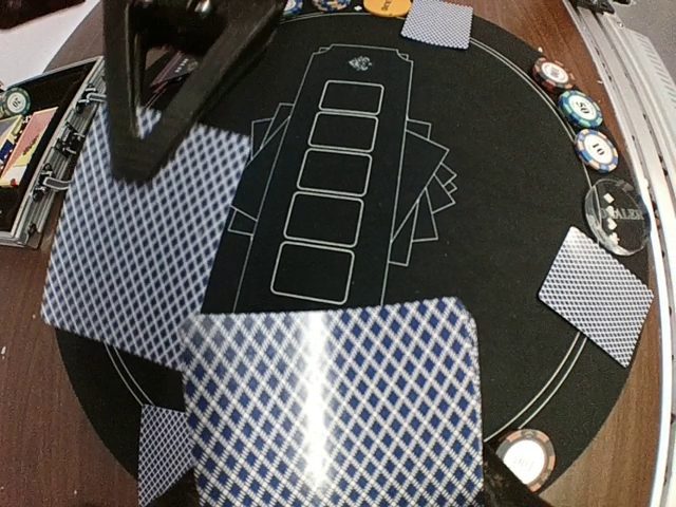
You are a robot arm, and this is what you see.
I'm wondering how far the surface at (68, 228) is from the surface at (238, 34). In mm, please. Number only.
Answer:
86
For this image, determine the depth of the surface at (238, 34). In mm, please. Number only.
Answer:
96
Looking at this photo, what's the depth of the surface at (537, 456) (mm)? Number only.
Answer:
160
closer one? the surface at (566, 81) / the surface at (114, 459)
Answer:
surface at (114, 459)
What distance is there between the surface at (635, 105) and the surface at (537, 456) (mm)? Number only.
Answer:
336
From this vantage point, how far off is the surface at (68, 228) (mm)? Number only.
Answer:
94
